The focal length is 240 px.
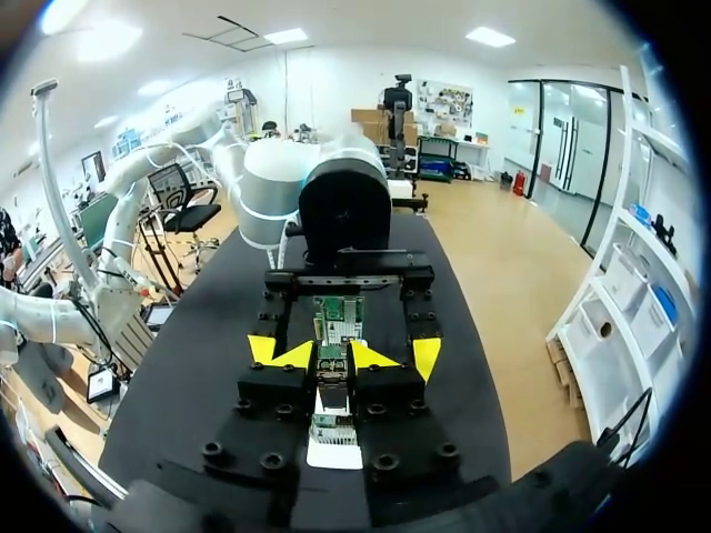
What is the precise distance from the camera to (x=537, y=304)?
4.168ft

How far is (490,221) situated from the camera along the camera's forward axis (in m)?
2.298

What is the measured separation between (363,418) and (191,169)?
518.6 centimetres

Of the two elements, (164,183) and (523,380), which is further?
(164,183)

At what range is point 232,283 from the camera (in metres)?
0.546

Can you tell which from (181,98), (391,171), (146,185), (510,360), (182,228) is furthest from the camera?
(181,98)

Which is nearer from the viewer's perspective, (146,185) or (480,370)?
(480,370)

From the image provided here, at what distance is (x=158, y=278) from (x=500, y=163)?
5518 mm

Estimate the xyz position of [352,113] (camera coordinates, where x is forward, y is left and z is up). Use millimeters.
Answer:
(3199, -178, 2303)

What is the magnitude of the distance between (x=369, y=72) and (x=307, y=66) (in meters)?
1.047

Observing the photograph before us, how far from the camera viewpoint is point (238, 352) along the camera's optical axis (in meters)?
0.383

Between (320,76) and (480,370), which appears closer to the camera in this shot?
(480,370)

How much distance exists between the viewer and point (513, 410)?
2.461ft

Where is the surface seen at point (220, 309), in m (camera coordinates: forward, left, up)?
(0.476, 0.274, -0.113)

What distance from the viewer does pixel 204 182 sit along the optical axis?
4057 mm

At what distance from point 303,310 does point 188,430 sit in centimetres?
33.3

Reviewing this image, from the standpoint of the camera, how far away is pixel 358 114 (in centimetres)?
319.3

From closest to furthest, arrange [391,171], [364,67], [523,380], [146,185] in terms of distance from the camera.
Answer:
[146,185] → [523,380] → [391,171] → [364,67]

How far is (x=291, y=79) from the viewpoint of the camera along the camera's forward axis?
3058 millimetres

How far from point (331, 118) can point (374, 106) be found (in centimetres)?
76.1

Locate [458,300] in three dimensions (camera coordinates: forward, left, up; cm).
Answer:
(46.1, -25.3, -8.9)

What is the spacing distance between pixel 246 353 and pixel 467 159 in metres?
4.573

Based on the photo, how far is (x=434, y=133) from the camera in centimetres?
348.3
